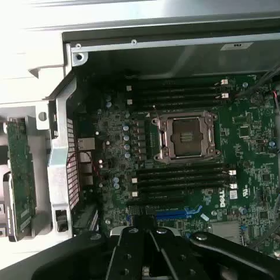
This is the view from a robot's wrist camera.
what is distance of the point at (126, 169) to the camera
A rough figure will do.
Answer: approx. 35 cm
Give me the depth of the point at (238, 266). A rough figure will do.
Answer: approx. 9 cm
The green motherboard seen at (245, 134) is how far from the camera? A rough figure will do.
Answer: approx. 37 cm
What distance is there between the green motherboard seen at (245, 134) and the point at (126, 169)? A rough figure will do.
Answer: approx. 19 cm
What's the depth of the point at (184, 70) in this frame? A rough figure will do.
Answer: approx. 33 cm
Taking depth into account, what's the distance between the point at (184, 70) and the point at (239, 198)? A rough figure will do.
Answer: approx. 21 cm
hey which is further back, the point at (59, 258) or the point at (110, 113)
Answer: the point at (110, 113)
